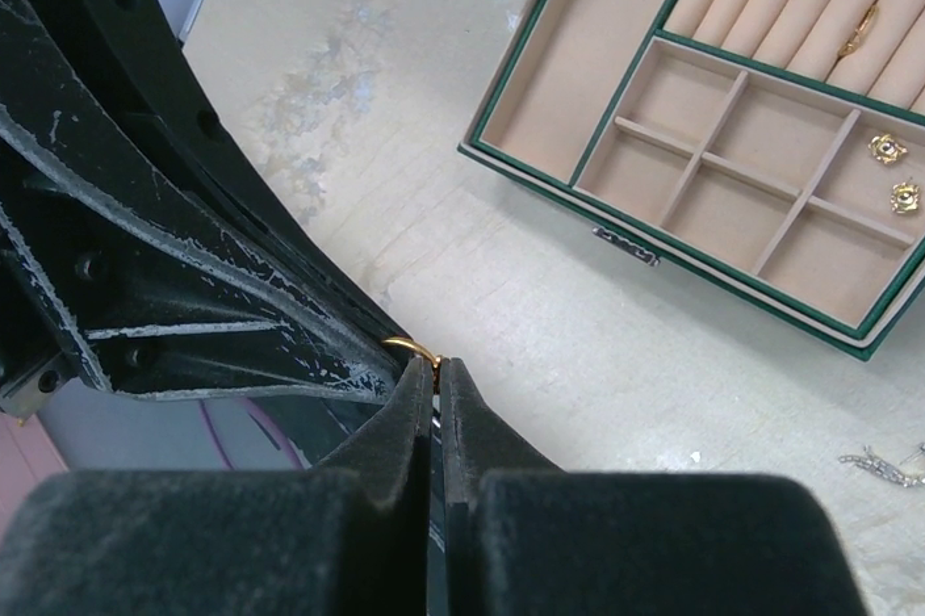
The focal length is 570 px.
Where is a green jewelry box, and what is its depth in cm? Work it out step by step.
Pixel: (693, 146)
Edge pixels: (677, 263), (773, 68)
Size in pixels = √((773 - 677)² + (263 - 68)²) = 217 px
Real size ≈ 9.5 cm
Depth = focal length · real size / size in pixels = 570 · 9.5 / 217 = 25.0 cm
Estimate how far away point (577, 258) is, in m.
0.358
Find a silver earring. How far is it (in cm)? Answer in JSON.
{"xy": [871, 461], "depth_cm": 28.1}
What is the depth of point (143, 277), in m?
0.144
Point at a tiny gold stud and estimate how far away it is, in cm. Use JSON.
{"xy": [886, 149], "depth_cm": 24.2}
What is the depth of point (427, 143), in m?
0.414
